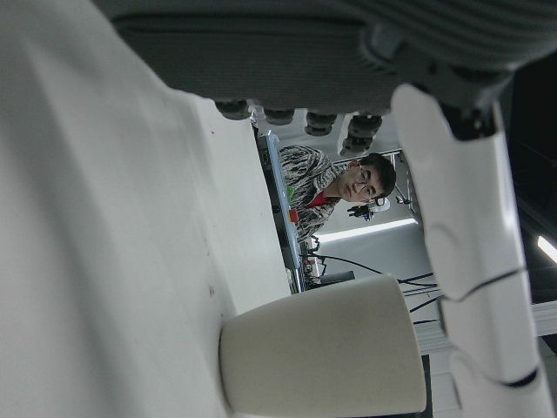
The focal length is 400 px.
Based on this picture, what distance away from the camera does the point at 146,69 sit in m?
0.20

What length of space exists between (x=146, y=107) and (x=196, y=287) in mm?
94

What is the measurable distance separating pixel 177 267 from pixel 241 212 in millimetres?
204

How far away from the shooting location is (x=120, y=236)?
0.456 feet

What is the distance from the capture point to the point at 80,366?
0.344ft

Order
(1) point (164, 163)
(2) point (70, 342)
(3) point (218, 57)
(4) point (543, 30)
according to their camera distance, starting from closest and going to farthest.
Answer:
(4) point (543, 30)
(3) point (218, 57)
(2) point (70, 342)
(1) point (164, 163)

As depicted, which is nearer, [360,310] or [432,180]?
[432,180]

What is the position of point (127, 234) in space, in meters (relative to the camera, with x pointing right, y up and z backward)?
(-0.055, -0.010, -0.145)

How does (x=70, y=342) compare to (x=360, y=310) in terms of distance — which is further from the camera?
(x=360, y=310)

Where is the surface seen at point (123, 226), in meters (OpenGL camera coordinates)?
(-0.056, -0.007, -0.143)

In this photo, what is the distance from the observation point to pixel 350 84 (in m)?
0.09

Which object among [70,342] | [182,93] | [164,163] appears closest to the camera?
[70,342]

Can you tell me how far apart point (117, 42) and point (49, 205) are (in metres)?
0.09

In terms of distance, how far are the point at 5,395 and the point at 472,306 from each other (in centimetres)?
9.5

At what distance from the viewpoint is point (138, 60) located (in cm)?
18.8

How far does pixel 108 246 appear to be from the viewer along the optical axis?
0.13 m

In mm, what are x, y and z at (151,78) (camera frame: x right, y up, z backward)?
(-65, 65, -203)

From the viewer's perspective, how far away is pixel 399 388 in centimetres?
20.4

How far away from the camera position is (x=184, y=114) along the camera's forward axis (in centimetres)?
25.1

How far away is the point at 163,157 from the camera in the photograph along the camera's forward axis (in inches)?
7.80

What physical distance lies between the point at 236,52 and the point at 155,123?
0.13m

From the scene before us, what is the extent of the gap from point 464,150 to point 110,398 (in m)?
0.11

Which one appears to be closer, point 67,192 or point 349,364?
point 67,192
